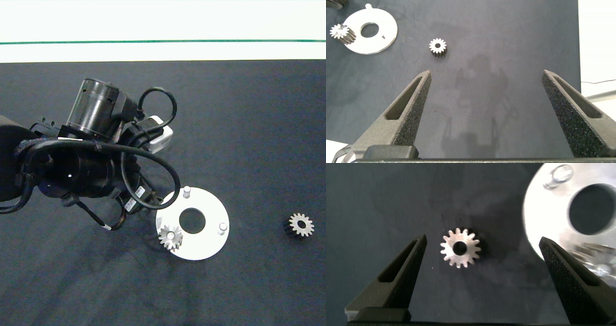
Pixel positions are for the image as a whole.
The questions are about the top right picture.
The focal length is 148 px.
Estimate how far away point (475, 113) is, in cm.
35.5
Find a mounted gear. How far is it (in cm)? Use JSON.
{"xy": [340, 33], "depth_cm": 35.1}
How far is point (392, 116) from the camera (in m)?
0.082
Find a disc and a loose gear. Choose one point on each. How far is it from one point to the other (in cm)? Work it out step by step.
Disc: at (387, 33), depth ≈ 39.0 cm
Loose gear: at (437, 46), depth ≈ 37.9 cm
Gap across the image ≈ 14.2 cm
Depth gap = 39.0 - 37.9 = 1.1 cm
Total distance = sqrt(gap across the image^2 + depth gap^2) = sqrt(14.2^2 + 1.1^2) = 14.2 cm
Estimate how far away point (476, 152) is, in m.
0.330
